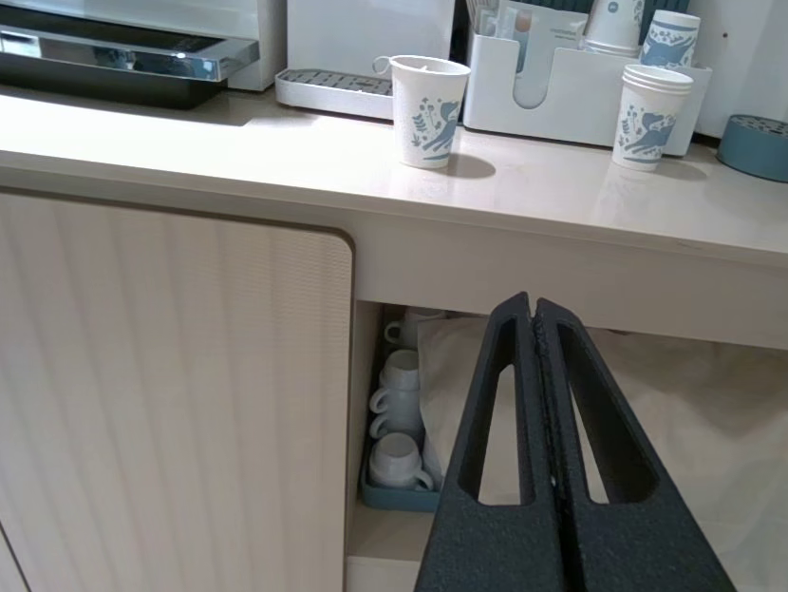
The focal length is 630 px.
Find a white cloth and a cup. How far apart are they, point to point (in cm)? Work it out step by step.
White cloth: pixel (771, 428), depth ≈ 83.3 cm
Cup: pixel (429, 78), depth ≈ 54.5 cm
Offset in the image plane ≈ 55.5 cm
Depth offset = 83.3 - 54.5 = 28.8 cm
Total distance = √(offset in the image plane² + depth offset²) = √(55.5² + 28.8²) = 62.5 cm
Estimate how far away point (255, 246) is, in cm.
53.6
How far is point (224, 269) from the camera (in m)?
0.547
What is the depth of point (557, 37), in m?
0.683
